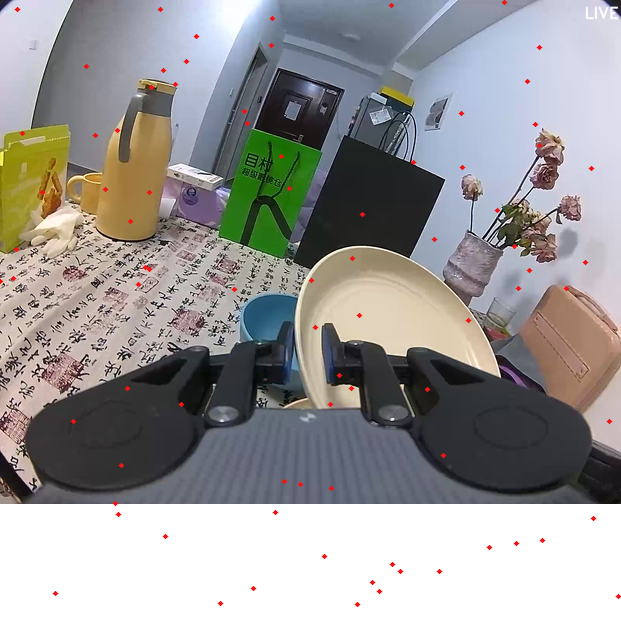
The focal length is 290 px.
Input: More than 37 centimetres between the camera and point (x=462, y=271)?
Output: yes
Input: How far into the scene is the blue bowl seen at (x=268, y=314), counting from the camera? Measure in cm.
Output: 40.5
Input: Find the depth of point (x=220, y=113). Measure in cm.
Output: 293.2
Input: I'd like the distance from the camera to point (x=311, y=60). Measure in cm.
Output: 410.0
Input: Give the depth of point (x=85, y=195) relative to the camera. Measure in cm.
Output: 52.1
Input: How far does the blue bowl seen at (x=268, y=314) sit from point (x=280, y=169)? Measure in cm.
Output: 37.5
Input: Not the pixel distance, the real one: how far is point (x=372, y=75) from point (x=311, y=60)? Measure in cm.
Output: 107.7
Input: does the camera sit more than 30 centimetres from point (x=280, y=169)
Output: yes
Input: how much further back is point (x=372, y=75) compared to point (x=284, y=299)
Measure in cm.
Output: 371.2
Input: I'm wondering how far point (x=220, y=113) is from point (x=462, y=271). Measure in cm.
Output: 314.9
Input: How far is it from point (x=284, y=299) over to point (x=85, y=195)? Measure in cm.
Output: 54.0
